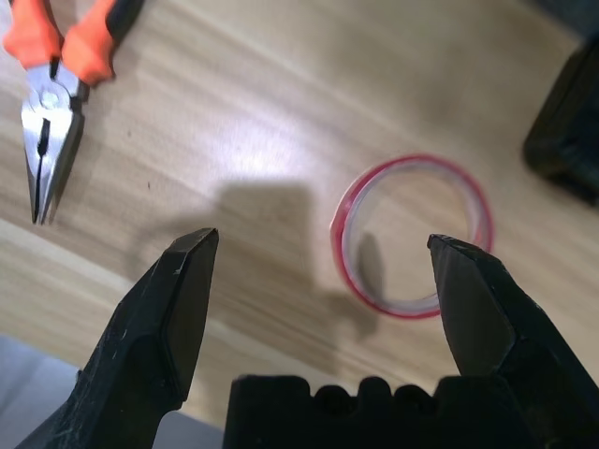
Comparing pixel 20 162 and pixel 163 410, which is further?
pixel 20 162

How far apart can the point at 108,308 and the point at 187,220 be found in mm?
63

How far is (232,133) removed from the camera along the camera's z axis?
196 millimetres

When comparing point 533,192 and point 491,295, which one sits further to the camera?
point 533,192

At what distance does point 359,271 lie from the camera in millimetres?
208

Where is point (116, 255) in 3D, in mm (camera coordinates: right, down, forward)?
(-92, 17, 194)

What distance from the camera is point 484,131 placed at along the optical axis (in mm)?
209

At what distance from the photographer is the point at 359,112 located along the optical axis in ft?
0.662

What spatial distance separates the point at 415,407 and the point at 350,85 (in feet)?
0.570

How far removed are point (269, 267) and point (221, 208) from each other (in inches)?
1.62

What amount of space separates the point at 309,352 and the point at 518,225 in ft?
0.466

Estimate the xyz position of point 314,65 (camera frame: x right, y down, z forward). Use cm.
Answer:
(1.1, -8.5, 19.8)

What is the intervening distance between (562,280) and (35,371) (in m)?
0.311

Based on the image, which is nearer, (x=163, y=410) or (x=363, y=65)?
(x=163, y=410)

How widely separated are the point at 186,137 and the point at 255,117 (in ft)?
0.122

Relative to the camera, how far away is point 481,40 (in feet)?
0.676

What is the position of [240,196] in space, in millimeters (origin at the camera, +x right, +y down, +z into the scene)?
(-28, -15, 198)

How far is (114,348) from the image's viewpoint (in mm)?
71

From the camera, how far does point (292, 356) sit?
0.207 m

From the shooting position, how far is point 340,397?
65 millimetres

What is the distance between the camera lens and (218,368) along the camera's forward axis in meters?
0.203
